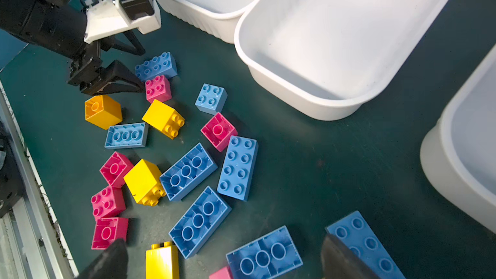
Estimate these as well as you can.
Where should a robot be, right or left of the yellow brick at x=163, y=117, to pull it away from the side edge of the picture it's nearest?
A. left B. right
B
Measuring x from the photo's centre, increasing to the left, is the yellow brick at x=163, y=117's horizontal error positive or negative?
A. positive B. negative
A
